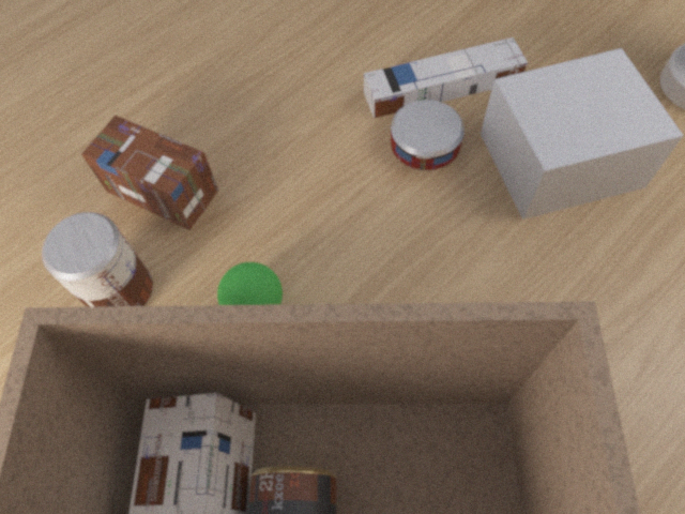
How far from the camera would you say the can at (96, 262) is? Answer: About 0.540m
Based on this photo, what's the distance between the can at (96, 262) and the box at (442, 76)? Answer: About 0.456m
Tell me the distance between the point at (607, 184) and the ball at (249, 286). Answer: About 0.399m
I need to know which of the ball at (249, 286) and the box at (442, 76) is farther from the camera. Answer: The box
